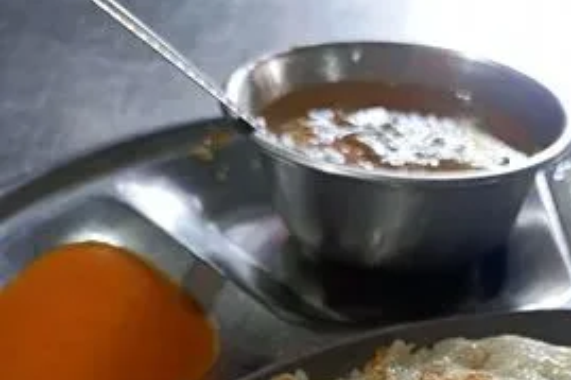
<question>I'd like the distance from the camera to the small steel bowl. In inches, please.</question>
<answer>21.4 inches.</answer>
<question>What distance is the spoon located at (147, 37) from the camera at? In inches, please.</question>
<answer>22.2 inches.</answer>
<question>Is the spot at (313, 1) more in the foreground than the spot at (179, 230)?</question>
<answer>No.</answer>
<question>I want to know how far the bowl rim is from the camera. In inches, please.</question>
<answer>21.4 inches.</answer>
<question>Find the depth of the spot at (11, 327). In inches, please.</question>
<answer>20.4 inches.</answer>
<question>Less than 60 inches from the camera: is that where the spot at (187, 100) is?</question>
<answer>Yes.</answer>
